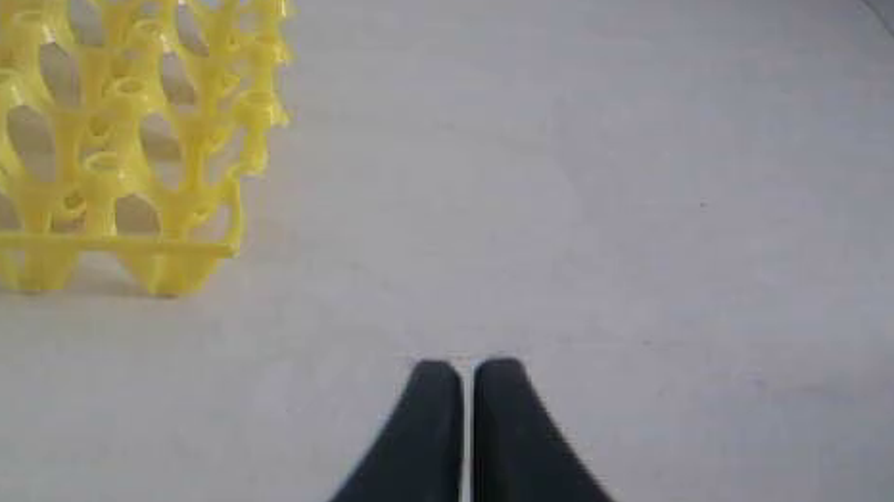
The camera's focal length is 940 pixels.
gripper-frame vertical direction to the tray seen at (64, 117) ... down
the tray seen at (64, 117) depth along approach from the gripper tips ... 0.288 m
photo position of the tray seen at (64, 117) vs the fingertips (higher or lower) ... higher
